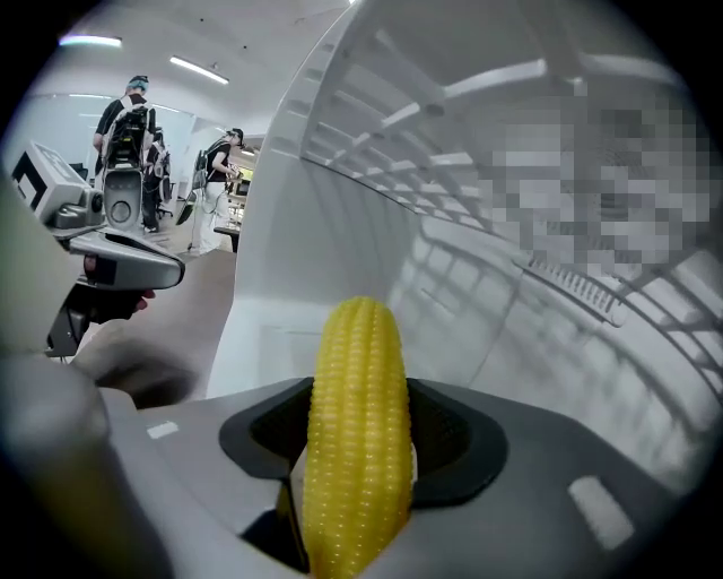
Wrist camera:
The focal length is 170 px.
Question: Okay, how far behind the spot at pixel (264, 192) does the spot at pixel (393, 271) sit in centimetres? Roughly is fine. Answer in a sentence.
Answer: With the spot at pixel (264, 192) set to zero depth, the spot at pixel (393, 271) sits at 10 cm.

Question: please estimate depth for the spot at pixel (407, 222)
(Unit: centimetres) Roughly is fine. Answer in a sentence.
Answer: Looking through the camera, the spot at pixel (407, 222) is about 21 cm away.

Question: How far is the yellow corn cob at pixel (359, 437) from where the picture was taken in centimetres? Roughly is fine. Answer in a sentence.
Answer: The camera is separated from the yellow corn cob at pixel (359, 437) by 7 cm.

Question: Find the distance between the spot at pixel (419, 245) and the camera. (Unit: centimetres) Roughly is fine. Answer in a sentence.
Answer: Relative to the camera, the spot at pixel (419, 245) sits at a depth of 22 cm.

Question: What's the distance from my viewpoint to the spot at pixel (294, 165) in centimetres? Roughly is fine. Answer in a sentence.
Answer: In camera coordinates, the spot at pixel (294, 165) has a depth of 13 cm.

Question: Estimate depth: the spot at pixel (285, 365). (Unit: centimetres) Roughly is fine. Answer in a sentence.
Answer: The z-distance from the camera to the spot at pixel (285, 365) is 13 cm.

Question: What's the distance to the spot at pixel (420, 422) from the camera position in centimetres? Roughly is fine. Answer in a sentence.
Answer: Seen from the camera, the spot at pixel (420, 422) lies at a depth of 8 cm.

